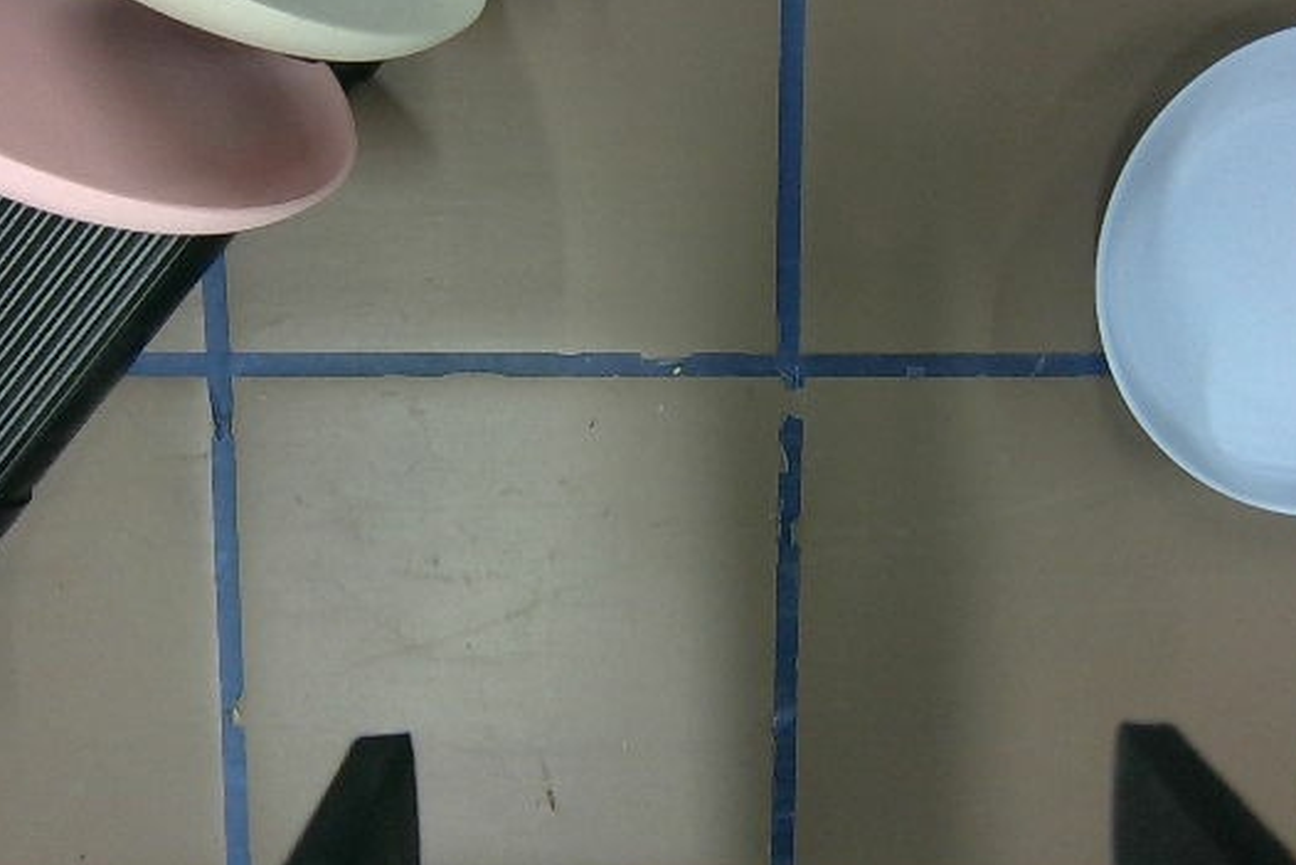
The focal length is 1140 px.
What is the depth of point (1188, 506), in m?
0.494
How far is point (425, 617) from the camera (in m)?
0.495
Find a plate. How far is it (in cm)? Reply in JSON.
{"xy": [1277, 220], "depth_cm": 47.6}
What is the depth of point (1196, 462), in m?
0.469
